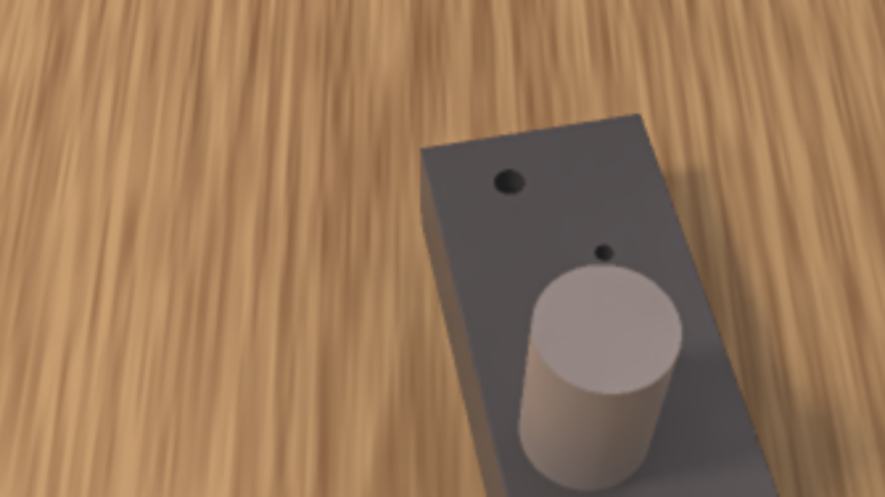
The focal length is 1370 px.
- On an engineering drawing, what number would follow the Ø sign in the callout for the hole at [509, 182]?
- 0.007 metres
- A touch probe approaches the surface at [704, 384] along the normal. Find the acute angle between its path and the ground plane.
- 90°
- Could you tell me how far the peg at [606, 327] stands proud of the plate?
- 0.041 metres
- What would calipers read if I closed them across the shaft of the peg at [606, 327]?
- 0.027 metres
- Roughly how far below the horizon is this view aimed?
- 56°
